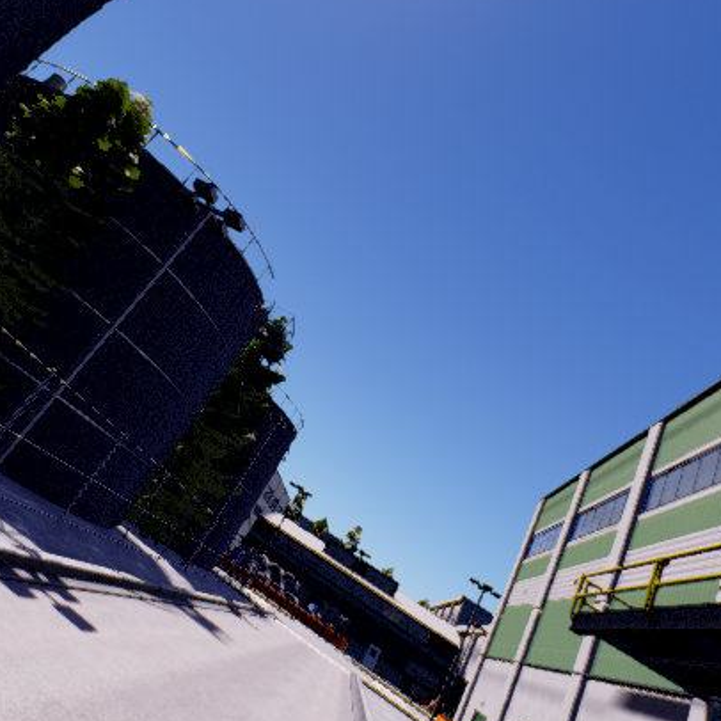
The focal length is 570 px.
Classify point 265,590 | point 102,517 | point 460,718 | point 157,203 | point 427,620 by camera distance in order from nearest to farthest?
point 157,203 < point 102,517 < point 460,718 < point 265,590 < point 427,620

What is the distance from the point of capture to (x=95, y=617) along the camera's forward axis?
1076cm

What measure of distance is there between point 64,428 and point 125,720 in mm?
14954

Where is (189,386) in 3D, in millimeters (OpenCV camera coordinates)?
(-7726, 1002, 24904)

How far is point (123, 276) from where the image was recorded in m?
20.6

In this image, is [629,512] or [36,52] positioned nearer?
[36,52]

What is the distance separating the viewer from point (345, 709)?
23275mm

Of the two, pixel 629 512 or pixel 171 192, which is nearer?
pixel 171 192

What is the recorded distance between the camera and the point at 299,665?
2695 centimetres

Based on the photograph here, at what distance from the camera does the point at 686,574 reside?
58.8 feet

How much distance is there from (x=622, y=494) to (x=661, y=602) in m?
8.18

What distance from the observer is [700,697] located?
14.1m

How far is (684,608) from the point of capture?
1002cm

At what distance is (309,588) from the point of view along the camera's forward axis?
77.6 metres

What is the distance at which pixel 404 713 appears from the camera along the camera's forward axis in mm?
42653

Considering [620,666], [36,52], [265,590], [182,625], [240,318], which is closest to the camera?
[36,52]

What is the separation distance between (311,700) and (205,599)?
661 centimetres

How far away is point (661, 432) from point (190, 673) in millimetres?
20170

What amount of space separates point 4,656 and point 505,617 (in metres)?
33.5

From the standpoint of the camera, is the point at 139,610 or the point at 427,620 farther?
the point at 427,620

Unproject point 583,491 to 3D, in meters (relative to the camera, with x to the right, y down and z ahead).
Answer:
(11.17, 6.36, 31.65)

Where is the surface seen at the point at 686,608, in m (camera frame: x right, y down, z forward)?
(4.96, 3.72, 9.98)

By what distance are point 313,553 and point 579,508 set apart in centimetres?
5423
